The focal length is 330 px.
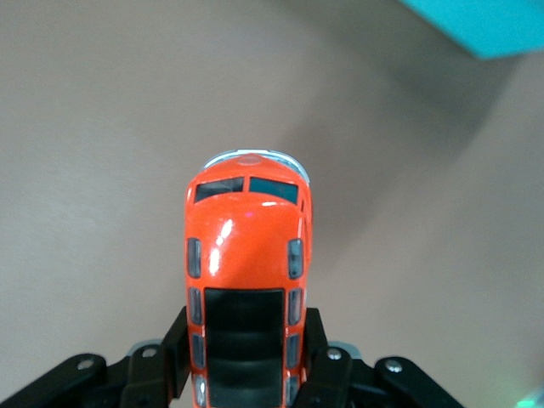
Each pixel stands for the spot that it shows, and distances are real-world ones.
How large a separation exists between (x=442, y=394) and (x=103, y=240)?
26.8 centimetres

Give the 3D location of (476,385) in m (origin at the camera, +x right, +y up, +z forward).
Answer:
(0.225, -0.200, 0.362)

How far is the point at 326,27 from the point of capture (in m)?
0.266

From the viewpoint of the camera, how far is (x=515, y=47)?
0.819 feet

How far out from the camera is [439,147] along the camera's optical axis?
29.9 centimetres

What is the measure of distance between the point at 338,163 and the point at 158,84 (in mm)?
163

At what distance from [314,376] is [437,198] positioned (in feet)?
0.851

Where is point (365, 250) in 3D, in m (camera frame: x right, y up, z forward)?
(0.086, -0.042, 0.310)

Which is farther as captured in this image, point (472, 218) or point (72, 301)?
point (472, 218)

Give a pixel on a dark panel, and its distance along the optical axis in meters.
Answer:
(246, 340), 0.116 meters

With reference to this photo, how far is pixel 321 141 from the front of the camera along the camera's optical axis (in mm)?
284

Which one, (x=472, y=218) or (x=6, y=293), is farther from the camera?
(x=472, y=218)

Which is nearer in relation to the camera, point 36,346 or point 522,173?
point 36,346

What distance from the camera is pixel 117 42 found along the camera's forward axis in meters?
0.249

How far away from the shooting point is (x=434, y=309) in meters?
0.334

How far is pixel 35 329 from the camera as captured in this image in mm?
286

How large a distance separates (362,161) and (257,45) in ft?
0.433

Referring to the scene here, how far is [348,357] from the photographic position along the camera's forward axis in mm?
114
